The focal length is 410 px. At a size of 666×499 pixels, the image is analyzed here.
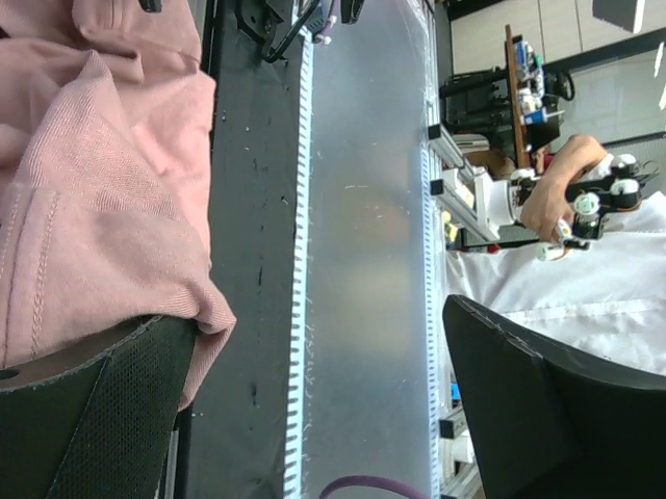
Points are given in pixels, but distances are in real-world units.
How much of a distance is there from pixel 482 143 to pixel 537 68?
64.1 centimetres

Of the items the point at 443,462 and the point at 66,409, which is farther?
the point at 443,462

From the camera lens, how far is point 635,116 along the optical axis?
10.684ft

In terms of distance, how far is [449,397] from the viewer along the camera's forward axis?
0.726 m

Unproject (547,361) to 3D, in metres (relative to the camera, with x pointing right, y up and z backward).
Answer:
(0.044, -0.023, -0.084)

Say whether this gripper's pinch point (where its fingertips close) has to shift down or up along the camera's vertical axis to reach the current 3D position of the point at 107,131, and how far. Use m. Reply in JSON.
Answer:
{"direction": "up", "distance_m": 0.059}

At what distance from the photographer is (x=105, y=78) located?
0.150m

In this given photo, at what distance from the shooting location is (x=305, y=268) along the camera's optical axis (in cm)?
40.8

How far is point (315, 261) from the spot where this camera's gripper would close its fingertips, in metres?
0.276

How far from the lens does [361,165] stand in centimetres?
53.5

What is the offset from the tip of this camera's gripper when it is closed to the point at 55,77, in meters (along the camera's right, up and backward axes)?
(-0.105, 0.086, -0.007)

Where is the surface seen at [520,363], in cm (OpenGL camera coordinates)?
(4.2, -2.5, -9.1)

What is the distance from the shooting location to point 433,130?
30.57 inches

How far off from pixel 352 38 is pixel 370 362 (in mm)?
430

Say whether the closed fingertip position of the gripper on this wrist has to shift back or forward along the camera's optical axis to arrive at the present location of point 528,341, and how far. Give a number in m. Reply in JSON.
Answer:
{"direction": "back", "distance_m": 0.052}

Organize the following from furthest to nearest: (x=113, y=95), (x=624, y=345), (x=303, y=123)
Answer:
(x=624, y=345) > (x=303, y=123) > (x=113, y=95)

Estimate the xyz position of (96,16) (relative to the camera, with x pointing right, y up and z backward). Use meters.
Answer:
(-0.104, 0.103, -0.177)

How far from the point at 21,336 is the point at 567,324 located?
1112 millimetres

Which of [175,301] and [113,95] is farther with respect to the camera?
[113,95]

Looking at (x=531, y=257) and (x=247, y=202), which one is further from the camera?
(x=531, y=257)

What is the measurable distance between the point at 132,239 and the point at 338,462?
374 millimetres

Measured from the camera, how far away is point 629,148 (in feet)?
10.531

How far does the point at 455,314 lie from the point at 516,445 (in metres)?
0.049

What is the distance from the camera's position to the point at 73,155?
127mm

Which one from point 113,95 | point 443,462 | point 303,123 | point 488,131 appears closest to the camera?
point 113,95

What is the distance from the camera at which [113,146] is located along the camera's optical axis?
0.457ft

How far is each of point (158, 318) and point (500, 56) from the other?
437.7 cm
